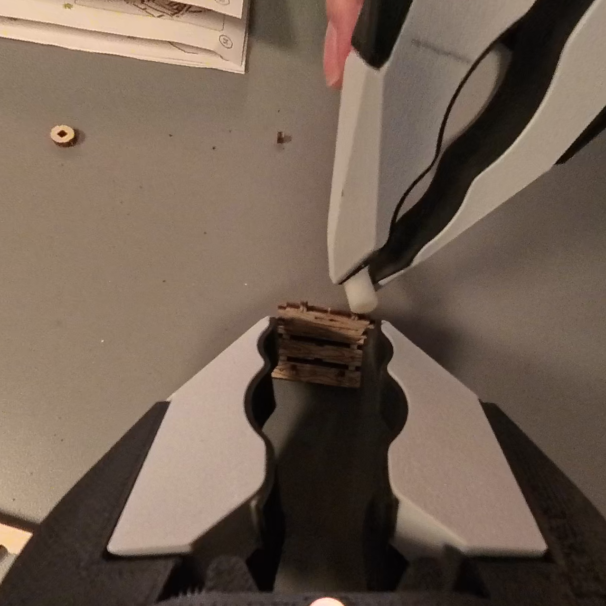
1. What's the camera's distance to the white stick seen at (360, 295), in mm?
About 129mm from the camera.
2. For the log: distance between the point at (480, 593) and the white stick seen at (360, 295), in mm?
Around 91mm, point to point.
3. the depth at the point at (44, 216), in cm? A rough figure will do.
Its depth is about 17cm.
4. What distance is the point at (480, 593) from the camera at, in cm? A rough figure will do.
It's 5cm away.
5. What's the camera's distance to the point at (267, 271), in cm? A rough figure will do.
Close to 17cm.
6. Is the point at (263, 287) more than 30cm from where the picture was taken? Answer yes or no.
No
